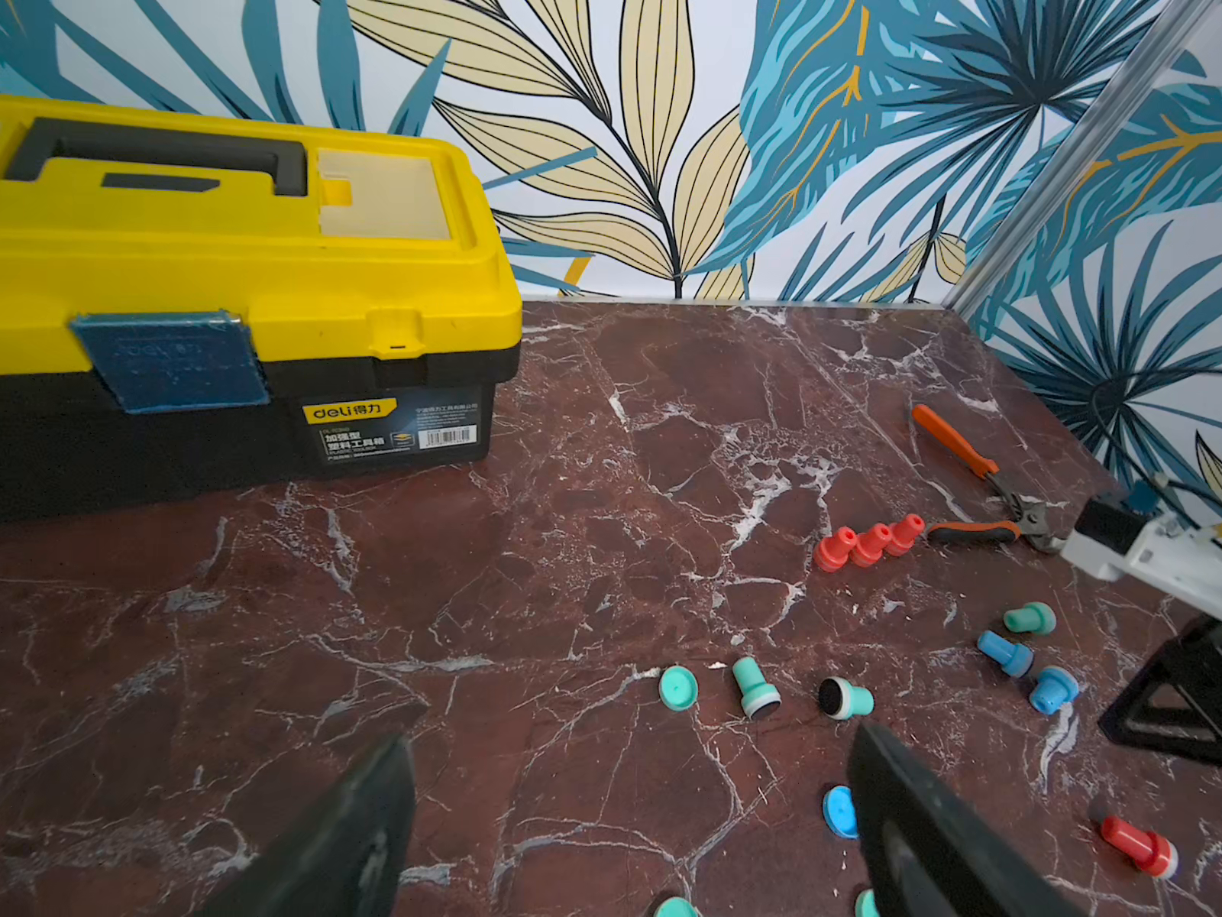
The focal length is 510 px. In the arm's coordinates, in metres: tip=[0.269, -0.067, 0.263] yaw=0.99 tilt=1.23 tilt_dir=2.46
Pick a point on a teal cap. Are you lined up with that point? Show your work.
Teal cap: pixel (677, 682)
Going straight down, the gripper lands at: (506, 886)
Offset right in the picture ≈ 0.100 m
Offset up in the picture ≈ 0.107 m
Picture right, in the arm's axes = (cos(yaw), sin(yaw)) = (cos(0.99), sin(0.99)) = (0.549, 0.836)
Picture up, in the arm's axes = (-sin(yaw), cos(yaw)) = (-0.836, 0.549)
Move = offset right * picture right + offset up * picture up = 0.100 * (0.549, 0.836) + 0.107 * (-0.836, 0.549) = (-0.035, 0.142) m
Target = tip + move = (0.269, -0.067) + (-0.035, 0.142) = (0.234, 0.075) m
Length of the move = sqrt((-0.035)^2 + 0.142^2) = 0.146 m
Lined up (within 0.02 m)? 0.146 >= 0.02, so no
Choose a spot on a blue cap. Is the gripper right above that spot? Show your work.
Blue cap: pixel (835, 819)
Going straight down, the gripper lands at: (506, 886)
Offset right in the picture ≈ 0.204 m
Offset up in the picture ≈ 0.036 m
Picture right, in the arm's axes = (cos(yaw), sin(yaw)) = (cos(0.99), sin(0.99)) = (0.549, 0.836)
Picture up, in the arm's axes = (-sin(yaw), cos(yaw)) = (-0.836, 0.549)
Move = offset right * picture right + offset up * picture up = 0.204 * (0.549, 0.836) + 0.036 * (-0.836, 0.549) = (0.082, 0.190) m
Target = tip + move = (0.269, -0.067) + (0.082, 0.190) = (0.351, 0.123) m
Length of the move = sqrt(0.082^2 + 0.190^2) = 0.207 m
Lined up (within 0.02 m)? 0.207 >= 0.02, so no
